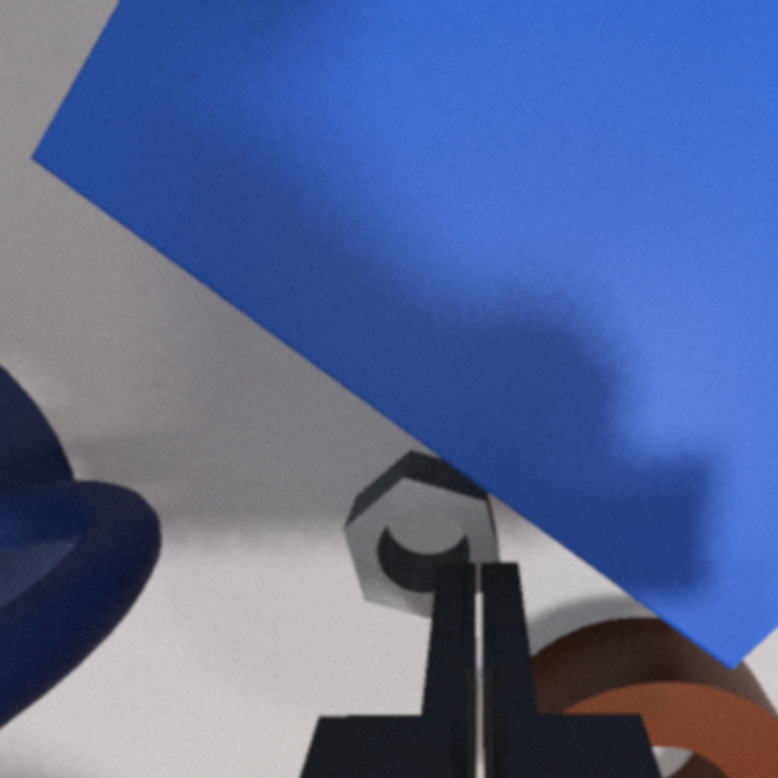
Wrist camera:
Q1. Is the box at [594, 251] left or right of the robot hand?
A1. Right, that's it.

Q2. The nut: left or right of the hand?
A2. Easy: left.

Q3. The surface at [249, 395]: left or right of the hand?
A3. Hmm, left.

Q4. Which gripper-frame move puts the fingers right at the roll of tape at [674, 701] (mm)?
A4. The fingertips need to go 36 mm to the right, 20 mm down and 3 mm forward.

